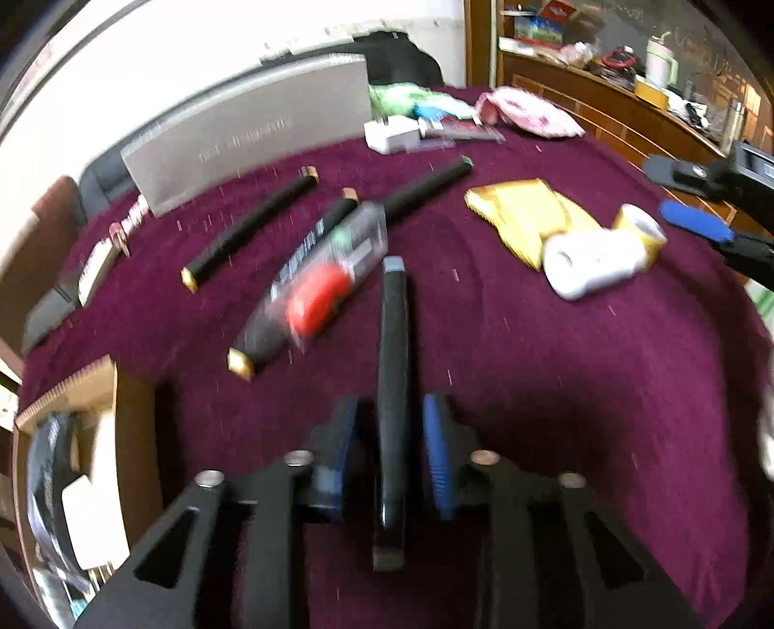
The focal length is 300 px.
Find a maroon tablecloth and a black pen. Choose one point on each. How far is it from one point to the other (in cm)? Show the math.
Maroon tablecloth: at (556, 387), depth: about 12.3 cm
Black pen: at (394, 329), depth: about 13.6 cm
Difference across the image: about 8.2 cm
Depth difference = 13.6 - 12.3 = 1.3 cm
Straight-line distance = sqrt(difference across the image^2 + depth difference^2) = sqrt(8.2^2 + 1.3^2) = 8.3 cm
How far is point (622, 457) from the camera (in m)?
0.10
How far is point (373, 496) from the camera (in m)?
0.10
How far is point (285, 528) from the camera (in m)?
0.05
